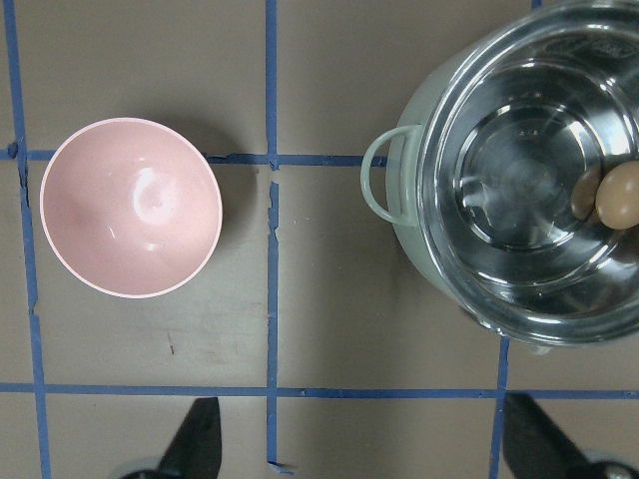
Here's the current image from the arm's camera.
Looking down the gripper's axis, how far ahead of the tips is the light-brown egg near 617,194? Approximately 236 mm.
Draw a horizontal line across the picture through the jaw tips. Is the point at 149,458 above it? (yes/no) No.
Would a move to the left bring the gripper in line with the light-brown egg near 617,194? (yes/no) no
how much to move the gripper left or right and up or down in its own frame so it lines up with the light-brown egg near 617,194 232 mm to the right, 71 mm up.
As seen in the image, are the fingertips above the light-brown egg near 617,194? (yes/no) No.
